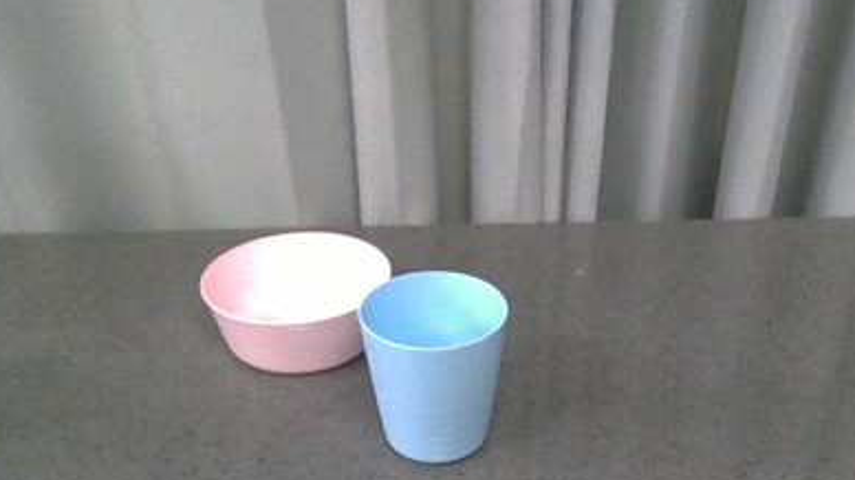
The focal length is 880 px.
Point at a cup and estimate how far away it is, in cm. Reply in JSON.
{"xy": [433, 324], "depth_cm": 49.1}
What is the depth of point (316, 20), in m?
0.644
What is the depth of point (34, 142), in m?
0.690
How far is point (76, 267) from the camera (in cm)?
66.6
